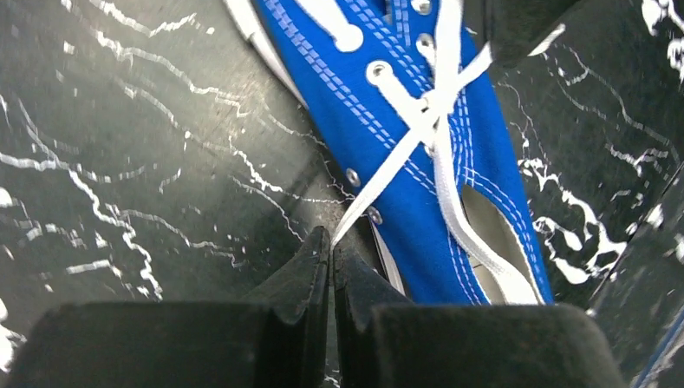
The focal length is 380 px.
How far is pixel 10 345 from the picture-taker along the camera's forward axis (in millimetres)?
31

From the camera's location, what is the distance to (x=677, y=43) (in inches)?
8.77

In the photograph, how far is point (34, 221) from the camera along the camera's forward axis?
0.158 metres

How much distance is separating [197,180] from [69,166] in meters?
0.053

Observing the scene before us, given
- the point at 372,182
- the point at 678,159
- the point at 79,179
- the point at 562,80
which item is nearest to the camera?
the point at 372,182

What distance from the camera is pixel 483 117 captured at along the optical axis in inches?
5.86

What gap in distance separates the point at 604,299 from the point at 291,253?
7.67 inches

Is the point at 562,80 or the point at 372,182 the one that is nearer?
the point at 372,182

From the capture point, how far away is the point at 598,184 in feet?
0.723

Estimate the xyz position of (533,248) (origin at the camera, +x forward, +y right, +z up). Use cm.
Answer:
(15.0, 7.7, -2.2)

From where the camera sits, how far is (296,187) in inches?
7.15

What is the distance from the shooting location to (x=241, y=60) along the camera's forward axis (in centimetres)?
17.0

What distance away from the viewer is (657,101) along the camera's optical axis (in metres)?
0.224

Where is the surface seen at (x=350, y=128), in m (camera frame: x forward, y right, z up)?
(0.138, 0.003, 0.024)

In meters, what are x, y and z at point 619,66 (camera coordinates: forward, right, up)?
(0.216, 0.160, 0.074)

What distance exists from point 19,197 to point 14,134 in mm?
26

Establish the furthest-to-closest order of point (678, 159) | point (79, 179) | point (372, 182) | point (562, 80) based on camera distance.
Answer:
point (678, 159) → point (562, 80) → point (79, 179) → point (372, 182)

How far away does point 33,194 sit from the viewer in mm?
157

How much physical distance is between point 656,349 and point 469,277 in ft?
0.647

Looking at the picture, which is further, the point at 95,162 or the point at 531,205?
the point at 531,205

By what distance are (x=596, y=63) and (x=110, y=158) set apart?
0.258 metres

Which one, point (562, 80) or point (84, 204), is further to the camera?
point (562, 80)

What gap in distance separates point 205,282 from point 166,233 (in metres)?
0.029
